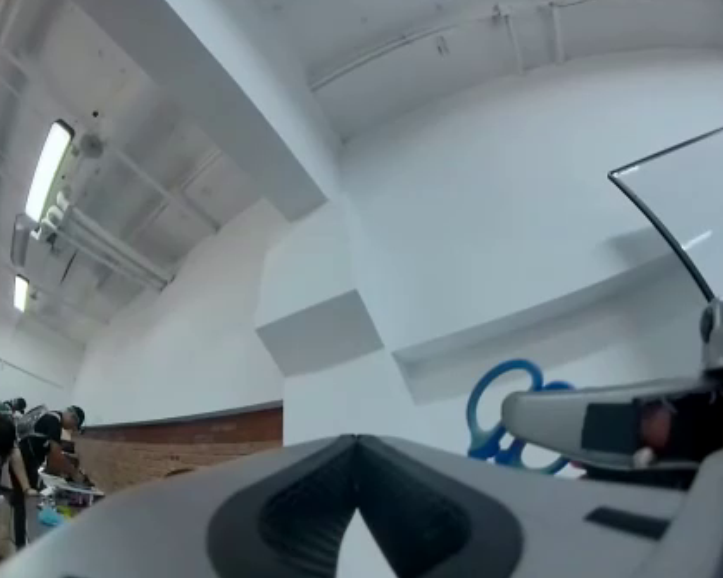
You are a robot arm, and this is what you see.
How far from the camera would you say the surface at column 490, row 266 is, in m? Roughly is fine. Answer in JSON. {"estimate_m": 0.76}
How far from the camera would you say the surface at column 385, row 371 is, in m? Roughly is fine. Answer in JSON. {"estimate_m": 0.71}
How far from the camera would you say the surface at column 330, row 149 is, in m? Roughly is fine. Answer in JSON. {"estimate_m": 1.41}
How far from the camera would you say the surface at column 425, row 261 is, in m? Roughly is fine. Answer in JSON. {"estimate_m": 0.89}
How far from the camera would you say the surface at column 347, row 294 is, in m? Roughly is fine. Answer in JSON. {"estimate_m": 0.73}
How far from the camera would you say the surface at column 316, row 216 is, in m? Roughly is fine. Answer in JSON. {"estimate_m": 1.04}
